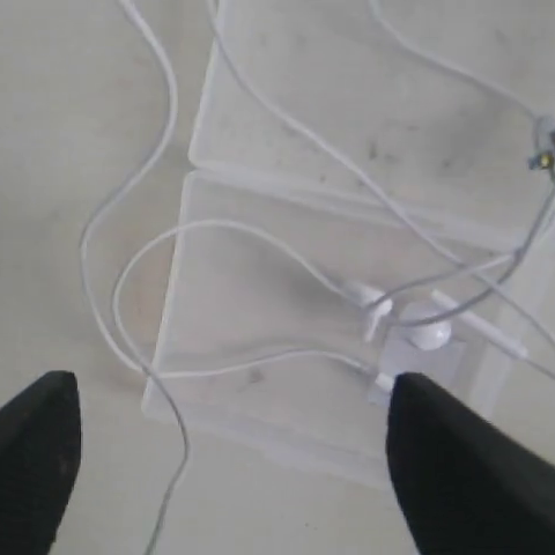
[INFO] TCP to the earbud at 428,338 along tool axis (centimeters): 7
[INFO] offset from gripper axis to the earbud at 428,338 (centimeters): right 7 / down 2
